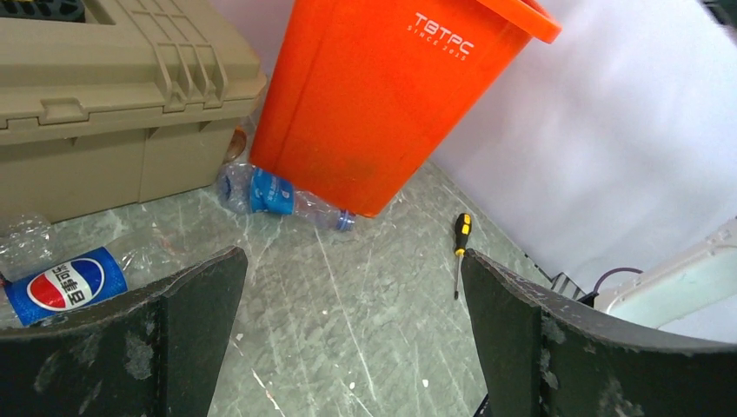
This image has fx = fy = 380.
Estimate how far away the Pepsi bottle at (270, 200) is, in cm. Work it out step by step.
Actual span ≈ 17.3 cm
Edge pixels: (218, 177), (329, 228)
Span in the image = √((329 - 218)² + (228 - 177)²) = 122 px
Distance from the camera = focal length · actual span / span in the image = 380 · 17.3 / 122 = 53.9 cm
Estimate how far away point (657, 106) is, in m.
0.633
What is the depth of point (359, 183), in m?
0.577
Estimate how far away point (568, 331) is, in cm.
7.1
